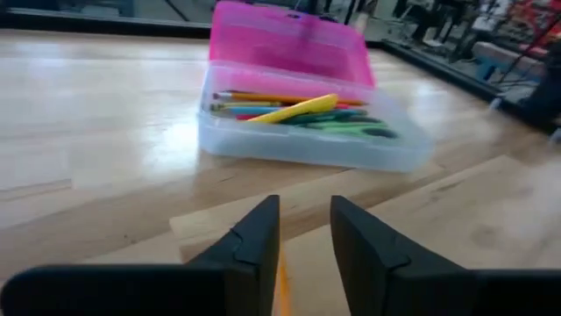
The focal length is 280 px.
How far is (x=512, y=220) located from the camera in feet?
0.867

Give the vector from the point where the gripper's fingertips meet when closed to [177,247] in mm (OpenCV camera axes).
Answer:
(-74, 33, 61)

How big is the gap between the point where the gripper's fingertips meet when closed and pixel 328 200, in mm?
126

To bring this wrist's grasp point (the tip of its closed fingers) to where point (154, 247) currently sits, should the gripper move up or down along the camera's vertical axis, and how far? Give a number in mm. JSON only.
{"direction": "down", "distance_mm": 32}

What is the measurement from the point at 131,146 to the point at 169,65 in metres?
0.178

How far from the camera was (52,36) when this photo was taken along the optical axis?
1.179 feet

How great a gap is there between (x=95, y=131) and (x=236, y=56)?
189 millimetres

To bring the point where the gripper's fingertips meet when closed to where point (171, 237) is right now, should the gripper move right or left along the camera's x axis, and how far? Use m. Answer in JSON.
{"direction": "left", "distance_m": 0.079}

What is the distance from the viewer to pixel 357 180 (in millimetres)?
262

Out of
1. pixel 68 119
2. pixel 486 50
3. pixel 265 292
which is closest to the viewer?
pixel 265 292

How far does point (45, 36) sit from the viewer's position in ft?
1.164

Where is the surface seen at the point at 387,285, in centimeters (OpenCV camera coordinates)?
(2.3, 2.7, 6.1)

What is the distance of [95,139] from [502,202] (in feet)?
1.267

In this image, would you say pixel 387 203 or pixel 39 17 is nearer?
pixel 387 203

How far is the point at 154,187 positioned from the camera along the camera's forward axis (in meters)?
0.204

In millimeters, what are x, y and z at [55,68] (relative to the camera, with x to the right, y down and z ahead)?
(-243, -97, 300)

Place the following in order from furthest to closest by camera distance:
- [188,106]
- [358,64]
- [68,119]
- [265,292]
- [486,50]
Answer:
1. [486,50]
2. [358,64]
3. [188,106]
4. [68,119]
5. [265,292]

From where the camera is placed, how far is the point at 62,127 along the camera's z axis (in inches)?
9.11

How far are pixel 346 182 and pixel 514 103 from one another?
0.466 meters

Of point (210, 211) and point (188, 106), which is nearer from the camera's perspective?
point (210, 211)

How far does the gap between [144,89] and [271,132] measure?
0.169 m

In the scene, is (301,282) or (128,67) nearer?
(301,282)

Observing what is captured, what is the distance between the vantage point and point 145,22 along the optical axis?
43.9 centimetres

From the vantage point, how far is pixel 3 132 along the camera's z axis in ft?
0.696

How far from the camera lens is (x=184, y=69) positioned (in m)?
0.369

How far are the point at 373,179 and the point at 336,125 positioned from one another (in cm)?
6.9

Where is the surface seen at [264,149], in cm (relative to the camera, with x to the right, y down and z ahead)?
(-1.6, -0.9, 24.5)
